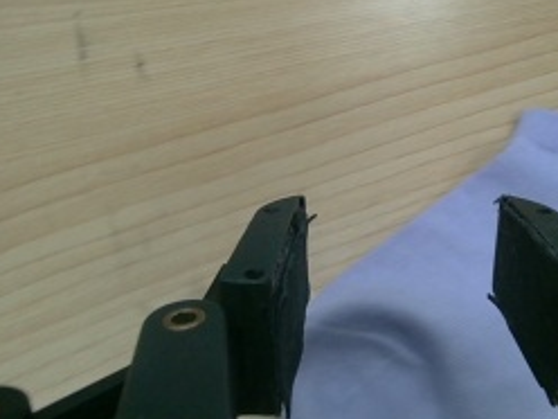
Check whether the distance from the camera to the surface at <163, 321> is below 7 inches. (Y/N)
Y
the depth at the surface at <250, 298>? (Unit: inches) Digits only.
2.9
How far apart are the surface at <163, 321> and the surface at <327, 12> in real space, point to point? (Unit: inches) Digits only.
7.3
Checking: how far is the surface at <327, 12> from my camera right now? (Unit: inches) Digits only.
8.7
